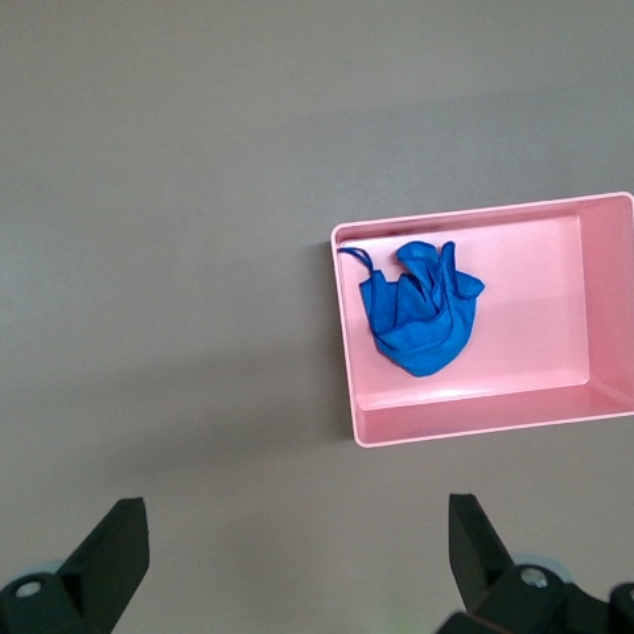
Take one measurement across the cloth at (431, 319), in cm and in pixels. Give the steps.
True span ≈ 15.7 cm
Endpoints: (404, 243), (448, 365)
Span in pixels = sqrt((448 - 404)^2 + (365 - 243)^2) = 130 px
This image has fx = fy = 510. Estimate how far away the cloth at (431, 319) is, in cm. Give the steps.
Depth = focal length * true span / span in pixels = 510 * 15.7 / 130 = 61.6 cm
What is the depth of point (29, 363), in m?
0.64
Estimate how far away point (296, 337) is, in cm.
64.0
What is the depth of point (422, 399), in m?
0.65
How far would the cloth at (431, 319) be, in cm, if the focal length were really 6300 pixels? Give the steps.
Depth = focal length * true span / span in pixels = 6300 * 15.7 / 130 = 760.8 cm
